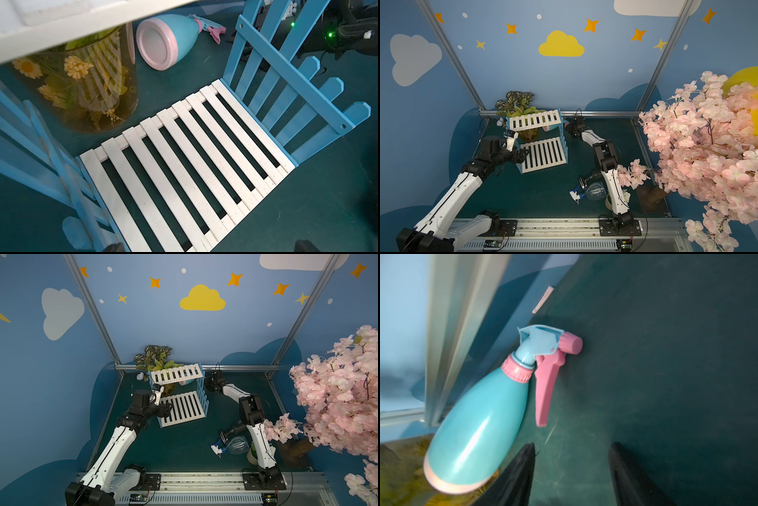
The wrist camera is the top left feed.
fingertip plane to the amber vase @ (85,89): 0.167 meters
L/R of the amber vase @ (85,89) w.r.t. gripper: left
